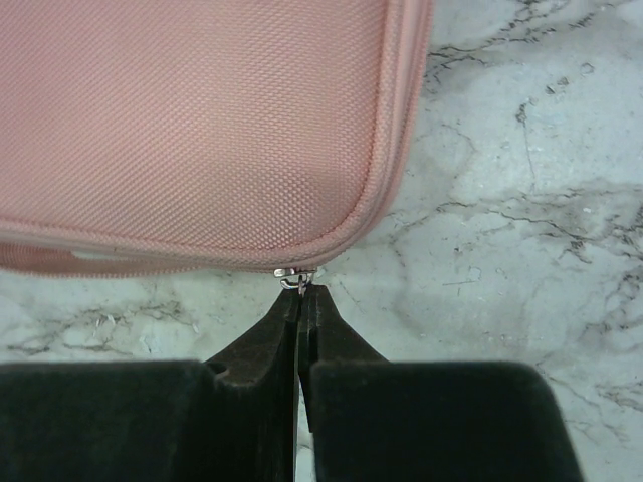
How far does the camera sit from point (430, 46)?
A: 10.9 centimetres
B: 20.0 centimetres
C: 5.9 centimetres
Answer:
B
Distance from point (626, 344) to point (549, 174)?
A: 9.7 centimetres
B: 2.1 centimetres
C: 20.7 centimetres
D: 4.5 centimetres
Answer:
A
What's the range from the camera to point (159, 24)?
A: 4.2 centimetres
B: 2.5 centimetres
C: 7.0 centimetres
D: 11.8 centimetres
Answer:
D
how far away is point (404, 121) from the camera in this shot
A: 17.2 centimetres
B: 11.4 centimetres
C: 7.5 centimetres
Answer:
B
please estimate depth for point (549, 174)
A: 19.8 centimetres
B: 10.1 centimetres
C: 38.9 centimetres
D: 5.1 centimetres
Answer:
A
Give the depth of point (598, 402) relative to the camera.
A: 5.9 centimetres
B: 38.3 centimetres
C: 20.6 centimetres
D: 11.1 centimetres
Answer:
C
